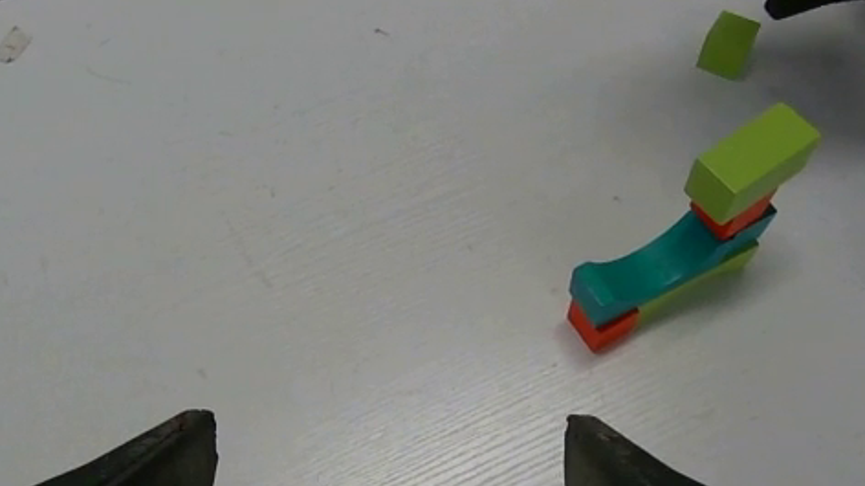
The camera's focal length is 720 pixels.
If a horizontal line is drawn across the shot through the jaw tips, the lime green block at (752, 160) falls above it.
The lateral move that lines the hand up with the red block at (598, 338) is 9.9 centimetres right.
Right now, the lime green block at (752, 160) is 23.5 centimetres from the gripper tips.
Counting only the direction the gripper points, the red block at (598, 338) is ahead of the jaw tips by 15.5 centimetres.
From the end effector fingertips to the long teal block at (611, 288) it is 22.3 centimetres.
